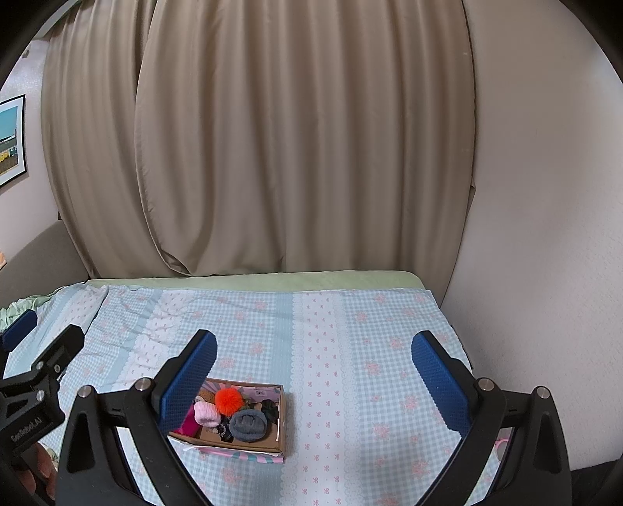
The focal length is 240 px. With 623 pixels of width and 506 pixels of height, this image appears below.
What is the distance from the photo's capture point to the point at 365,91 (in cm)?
62.1

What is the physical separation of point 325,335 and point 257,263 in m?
0.45

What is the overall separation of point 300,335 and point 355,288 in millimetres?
298

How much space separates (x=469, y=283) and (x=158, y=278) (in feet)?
4.46

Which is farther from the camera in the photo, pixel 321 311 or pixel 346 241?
pixel 346 241

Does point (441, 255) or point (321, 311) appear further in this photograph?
point (441, 255)

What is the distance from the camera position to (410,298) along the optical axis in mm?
815

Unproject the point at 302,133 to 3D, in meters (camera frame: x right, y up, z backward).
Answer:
(-0.023, 0.444, -0.719)

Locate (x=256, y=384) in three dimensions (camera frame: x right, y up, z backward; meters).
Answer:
(-0.123, -0.276, -0.492)

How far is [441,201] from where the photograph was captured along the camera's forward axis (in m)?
0.77

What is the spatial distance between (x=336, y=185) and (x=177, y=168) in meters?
0.60

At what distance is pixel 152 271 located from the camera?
0.98 metres

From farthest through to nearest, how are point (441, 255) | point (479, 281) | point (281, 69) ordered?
point (441, 255), point (479, 281), point (281, 69)

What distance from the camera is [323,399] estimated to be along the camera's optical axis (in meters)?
0.54

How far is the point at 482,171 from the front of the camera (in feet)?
2.05

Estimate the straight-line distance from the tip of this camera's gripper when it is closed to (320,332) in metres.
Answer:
0.62

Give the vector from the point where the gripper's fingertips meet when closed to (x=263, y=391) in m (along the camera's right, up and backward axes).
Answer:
(-0.109, -0.261, -0.370)

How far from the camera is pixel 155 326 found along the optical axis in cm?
73.5

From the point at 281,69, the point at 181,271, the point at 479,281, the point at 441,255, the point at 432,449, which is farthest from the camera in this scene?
the point at 181,271

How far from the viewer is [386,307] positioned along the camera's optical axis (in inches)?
31.14

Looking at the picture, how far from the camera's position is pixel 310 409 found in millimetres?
516

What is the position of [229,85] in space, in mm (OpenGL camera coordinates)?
(-272, 609, -604)

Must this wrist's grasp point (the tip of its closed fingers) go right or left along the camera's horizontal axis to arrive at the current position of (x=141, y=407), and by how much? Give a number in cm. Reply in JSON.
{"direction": "left", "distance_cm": 5.6}

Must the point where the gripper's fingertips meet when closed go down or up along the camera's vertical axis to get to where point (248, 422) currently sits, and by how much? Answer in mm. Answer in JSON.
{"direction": "down", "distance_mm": 315}

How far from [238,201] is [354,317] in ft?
1.91

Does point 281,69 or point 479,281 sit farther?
point 479,281

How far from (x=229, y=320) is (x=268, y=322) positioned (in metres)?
0.14
